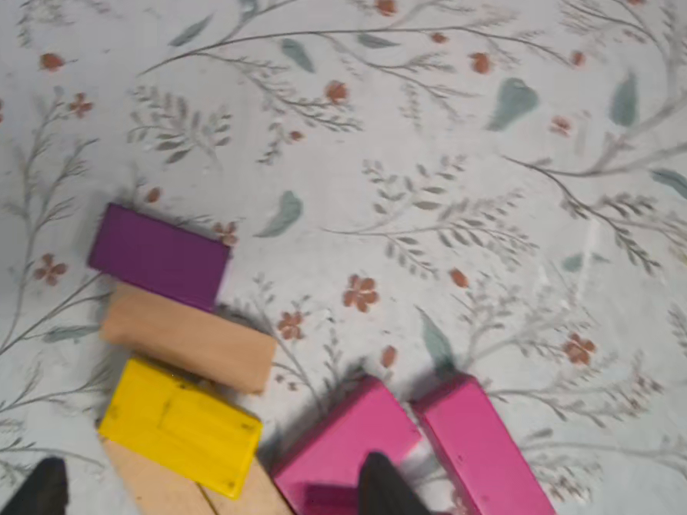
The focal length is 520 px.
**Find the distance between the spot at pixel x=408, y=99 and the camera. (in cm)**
About 27.1 centimetres

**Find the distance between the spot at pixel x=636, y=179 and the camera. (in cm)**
About 30.1 centimetres

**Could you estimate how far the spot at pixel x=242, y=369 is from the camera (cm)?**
About 22.5 centimetres

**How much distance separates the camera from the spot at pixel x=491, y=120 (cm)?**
About 28.2 centimetres

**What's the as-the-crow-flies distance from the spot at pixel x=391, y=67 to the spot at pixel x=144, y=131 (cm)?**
About 12.9 centimetres

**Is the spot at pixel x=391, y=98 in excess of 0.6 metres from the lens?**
No

